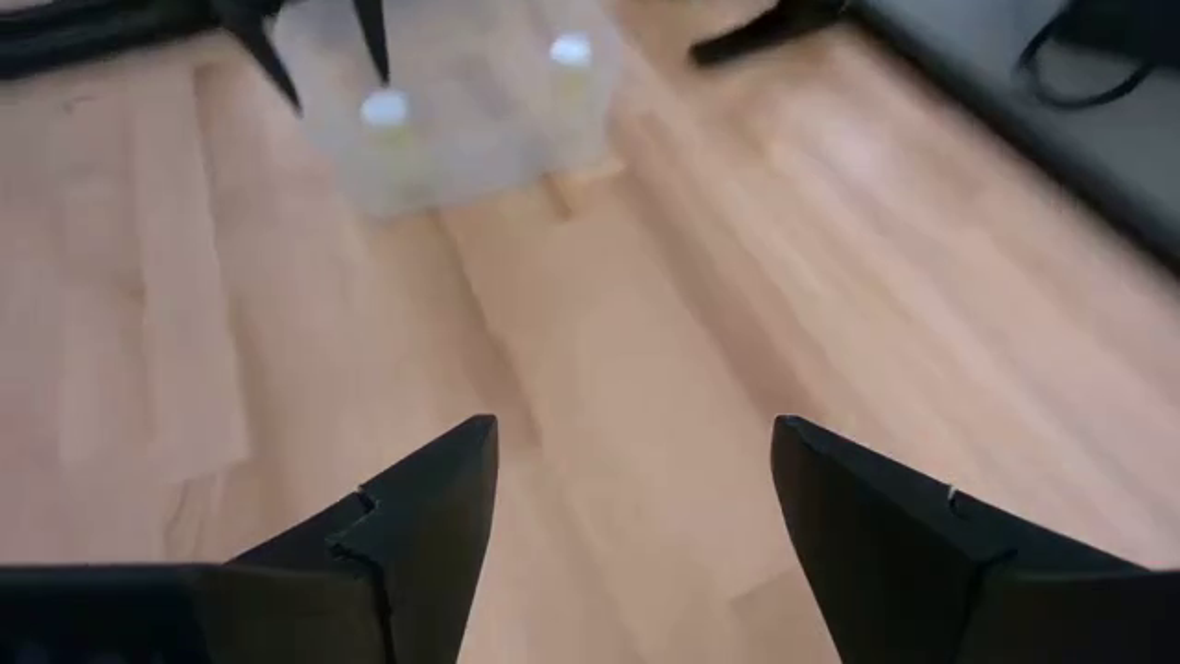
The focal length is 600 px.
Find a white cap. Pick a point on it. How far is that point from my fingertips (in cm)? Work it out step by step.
Where the fingertips would meet: at (644, 438), depth ≈ 10.9 cm
White cap: at (388, 104), depth ≈ 35.9 cm
Forward = object depth − fingertip depth = 35.9 − 10.9 = 25.0 cm
Right of the fingertips ≈ -13.0 cm
Down from the fingertips ≈ -15.8 cm
Straight-line distance = √(forward² + right² + down²) = √(25.0² + (-13.0)² + (-15.8)²) = 32.3 cm
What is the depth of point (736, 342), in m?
0.34
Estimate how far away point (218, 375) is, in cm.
33.3
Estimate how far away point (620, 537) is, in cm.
28.4
